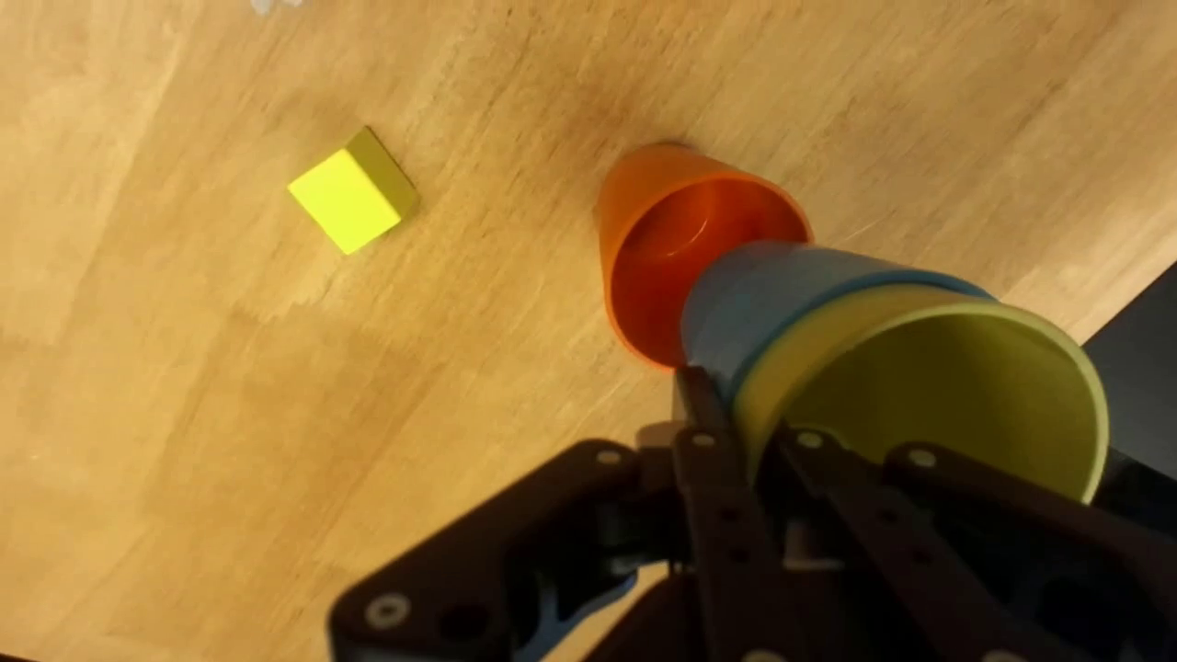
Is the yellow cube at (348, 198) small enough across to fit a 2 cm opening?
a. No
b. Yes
a

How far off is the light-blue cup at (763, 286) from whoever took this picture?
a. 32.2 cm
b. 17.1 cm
b

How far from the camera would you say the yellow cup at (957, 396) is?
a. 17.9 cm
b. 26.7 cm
a

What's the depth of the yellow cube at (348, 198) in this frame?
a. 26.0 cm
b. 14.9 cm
a

